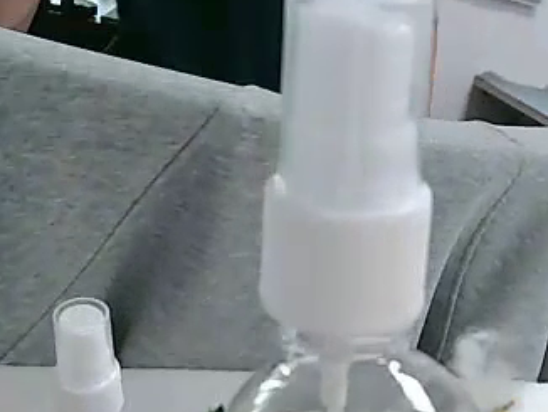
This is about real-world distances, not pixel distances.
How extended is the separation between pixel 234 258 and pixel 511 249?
0.194m

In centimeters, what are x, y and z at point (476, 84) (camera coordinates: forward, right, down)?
(221.6, 58.8, -34.9)

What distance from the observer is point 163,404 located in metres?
0.470

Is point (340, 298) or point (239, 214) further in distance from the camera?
point (239, 214)

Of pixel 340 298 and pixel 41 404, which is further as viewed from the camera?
pixel 41 404

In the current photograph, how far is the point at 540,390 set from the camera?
1.781 ft

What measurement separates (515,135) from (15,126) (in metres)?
0.307

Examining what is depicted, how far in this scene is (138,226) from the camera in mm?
472

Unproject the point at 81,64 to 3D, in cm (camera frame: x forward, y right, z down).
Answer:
(43.2, -10.5, -7.7)

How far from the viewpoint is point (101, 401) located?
11.09 inches

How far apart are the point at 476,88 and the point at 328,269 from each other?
2.269m

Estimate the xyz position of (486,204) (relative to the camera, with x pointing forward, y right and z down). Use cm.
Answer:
(50.3, 14.2, -0.1)

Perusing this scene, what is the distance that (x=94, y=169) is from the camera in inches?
17.83

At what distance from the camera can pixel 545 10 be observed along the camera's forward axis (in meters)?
2.203

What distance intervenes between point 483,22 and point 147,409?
197.1 cm

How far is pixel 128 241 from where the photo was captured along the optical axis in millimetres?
474

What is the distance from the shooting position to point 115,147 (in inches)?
17.67

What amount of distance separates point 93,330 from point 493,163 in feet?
1.018

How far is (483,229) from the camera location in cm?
51.3
